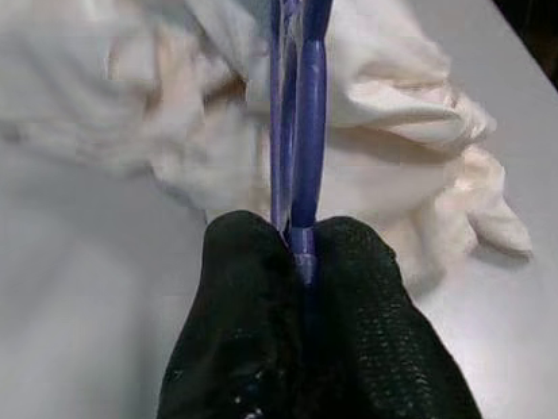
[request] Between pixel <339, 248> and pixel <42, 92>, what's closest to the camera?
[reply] Pixel <339, 248>
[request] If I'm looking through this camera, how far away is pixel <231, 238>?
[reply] 8.3 cm
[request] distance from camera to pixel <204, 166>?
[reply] 27.1 cm
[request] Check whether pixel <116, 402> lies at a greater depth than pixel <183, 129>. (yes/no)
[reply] No
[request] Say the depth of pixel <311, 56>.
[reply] 8.6 cm
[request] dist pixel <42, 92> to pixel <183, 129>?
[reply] 7.7 cm
